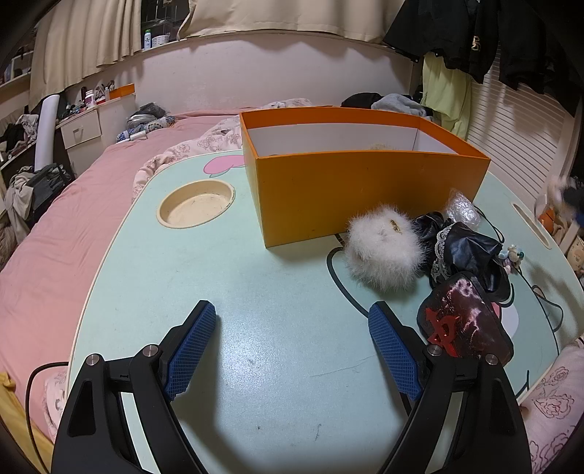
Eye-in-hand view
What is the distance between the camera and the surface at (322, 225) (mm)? 154 millimeters
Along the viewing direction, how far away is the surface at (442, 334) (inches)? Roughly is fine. 3 inches
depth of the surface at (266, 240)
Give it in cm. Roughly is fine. 15 centimeters
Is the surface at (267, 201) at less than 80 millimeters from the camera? No
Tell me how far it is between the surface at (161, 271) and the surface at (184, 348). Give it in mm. 82 millimeters
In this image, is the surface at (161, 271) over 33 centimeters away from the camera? No
